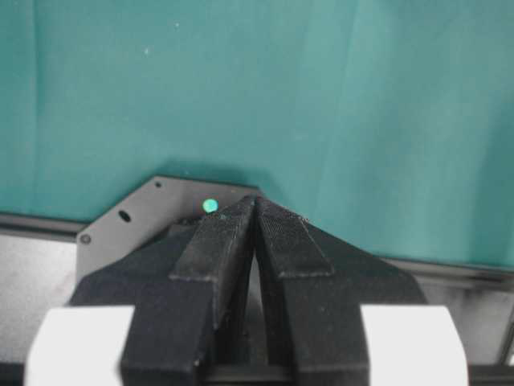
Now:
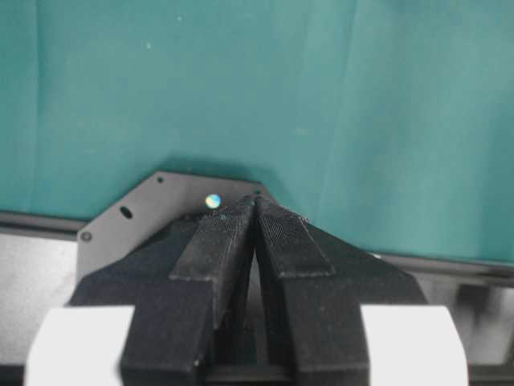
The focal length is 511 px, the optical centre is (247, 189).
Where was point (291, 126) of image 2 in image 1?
[288, 132]
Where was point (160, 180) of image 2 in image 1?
[158, 185]
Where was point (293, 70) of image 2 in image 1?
[291, 76]
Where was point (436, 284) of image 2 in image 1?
[430, 287]
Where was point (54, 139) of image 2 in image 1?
[53, 143]
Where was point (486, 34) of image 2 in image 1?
[486, 41]
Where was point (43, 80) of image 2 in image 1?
[42, 84]
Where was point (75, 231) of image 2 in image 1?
[74, 233]
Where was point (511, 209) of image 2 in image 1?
[506, 215]
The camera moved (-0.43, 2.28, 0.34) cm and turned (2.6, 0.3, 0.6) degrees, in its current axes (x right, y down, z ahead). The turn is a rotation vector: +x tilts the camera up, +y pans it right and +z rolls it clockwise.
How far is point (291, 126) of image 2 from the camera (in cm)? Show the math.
Match in image 1: (288, 132)
Lens distortion: small
Corrected for the turn = (288, 132) rotated by (-2.6, -0.3, -0.6) degrees = (285, 155)
Shift in y = 155 − 126 = 29 px
Pixels from centre = 155 − 189 = -34 px
Depth = (focal length × move down − pixels from centre × move ahead) ÷ shift = (511 × 2.28 − (-34) × 0.34) ÷ 29 = (1165.08 − (-11.56)) ÷ 29 = 1176.64 ÷ 29 = 40.6 cm
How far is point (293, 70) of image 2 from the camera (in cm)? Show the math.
Match in image 1: (291, 76)
Lens distortion: small
Corrected for the turn = (291, 76) rotated by (-2.6, -0.3, -0.6) degrees = (287, 100)
Shift in y = 100 − 70 = 30 px
Pixels from centre = 100 − 189 = -89 px
Depth = (focal length × move down − pixels from centre × move ahead) ÷ shift = (511 × 2.28 − (-89) × 0.34) ÷ 30 = (1165.08 − (-30.26)) ÷ 30 = 1195.34 ÷ 30 = 39.8 cm
